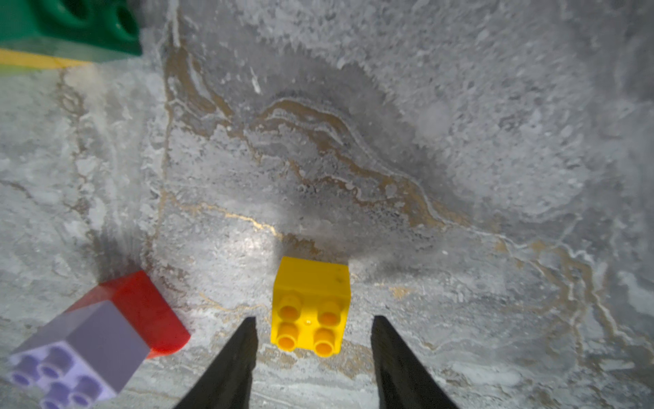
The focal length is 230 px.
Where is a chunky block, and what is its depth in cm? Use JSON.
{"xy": [312, 294], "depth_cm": 9.2}
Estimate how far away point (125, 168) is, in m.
0.10
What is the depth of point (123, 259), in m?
0.12
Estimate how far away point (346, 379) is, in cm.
13.8
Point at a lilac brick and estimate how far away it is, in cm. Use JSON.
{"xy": [85, 352], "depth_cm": 9.0}
